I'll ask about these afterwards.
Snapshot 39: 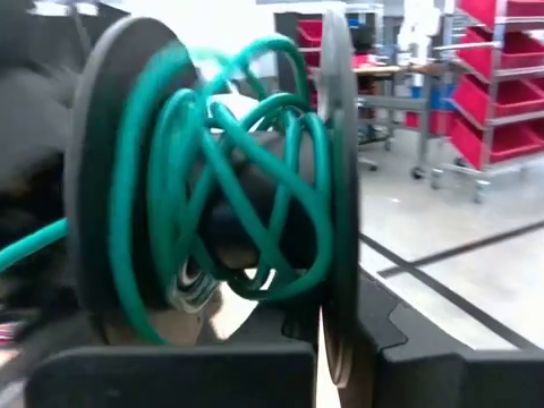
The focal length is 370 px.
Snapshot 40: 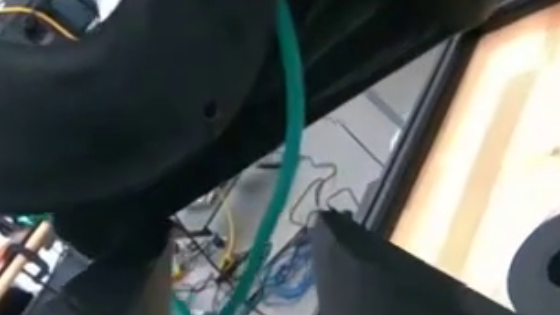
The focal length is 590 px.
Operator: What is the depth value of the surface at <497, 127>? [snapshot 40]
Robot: Approximately 1.5 ft.
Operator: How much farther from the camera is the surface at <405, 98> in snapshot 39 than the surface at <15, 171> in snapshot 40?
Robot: 10.9 ft.
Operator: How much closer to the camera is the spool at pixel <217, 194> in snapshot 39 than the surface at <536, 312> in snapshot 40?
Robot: 0.7 ft.
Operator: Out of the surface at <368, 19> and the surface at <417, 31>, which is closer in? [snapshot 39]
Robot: The surface at <417, 31>.
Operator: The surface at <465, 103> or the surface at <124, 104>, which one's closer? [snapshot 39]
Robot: The surface at <124, 104>.
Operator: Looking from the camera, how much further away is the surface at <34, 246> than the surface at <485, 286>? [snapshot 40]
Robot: Approximately 5.6 ft.
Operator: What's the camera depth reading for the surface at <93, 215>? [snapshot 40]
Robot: Approximately 0.3 ft.
